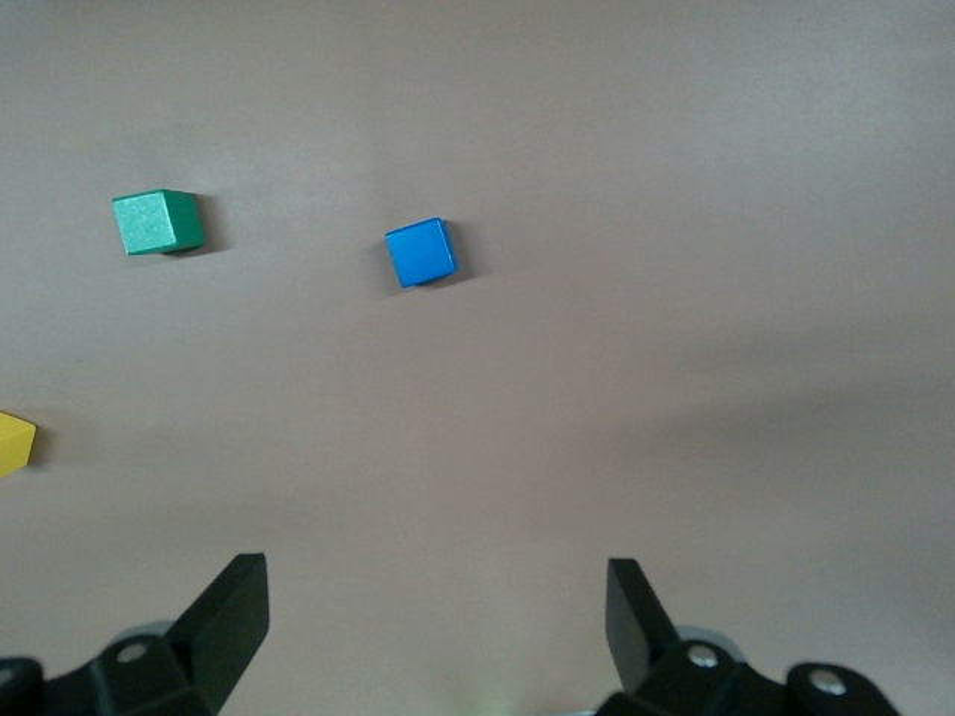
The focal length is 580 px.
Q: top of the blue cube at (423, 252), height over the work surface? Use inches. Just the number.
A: 2.1
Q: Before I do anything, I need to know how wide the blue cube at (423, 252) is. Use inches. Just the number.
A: 2.1
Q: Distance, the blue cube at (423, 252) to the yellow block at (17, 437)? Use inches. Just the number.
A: 17.5
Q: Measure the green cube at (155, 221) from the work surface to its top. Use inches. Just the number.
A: 2.0
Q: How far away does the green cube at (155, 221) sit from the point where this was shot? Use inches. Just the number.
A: 19.7
